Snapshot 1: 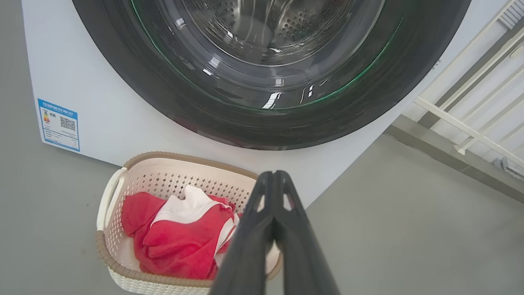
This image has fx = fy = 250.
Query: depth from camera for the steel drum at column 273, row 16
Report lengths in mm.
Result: 366
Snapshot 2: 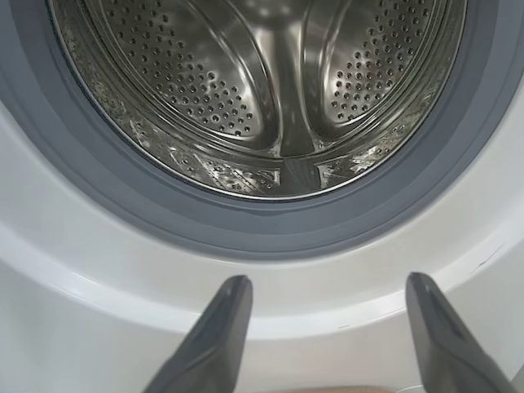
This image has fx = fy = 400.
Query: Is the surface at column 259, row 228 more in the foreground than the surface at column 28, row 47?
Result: Nope
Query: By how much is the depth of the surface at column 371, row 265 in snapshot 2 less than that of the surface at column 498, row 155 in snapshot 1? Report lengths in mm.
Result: 1151
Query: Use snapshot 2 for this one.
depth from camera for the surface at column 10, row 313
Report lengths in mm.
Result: 349
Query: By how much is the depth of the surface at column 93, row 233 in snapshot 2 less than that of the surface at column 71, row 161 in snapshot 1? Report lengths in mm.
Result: 210
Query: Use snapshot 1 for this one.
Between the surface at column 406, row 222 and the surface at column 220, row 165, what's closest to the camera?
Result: surface at column 220, row 165
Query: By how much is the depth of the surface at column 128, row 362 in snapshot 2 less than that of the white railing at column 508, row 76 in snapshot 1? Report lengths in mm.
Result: 810
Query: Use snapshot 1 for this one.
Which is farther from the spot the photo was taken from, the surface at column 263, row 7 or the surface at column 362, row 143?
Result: surface at column 362, row 143
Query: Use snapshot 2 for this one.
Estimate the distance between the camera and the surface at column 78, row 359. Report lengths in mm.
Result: 383
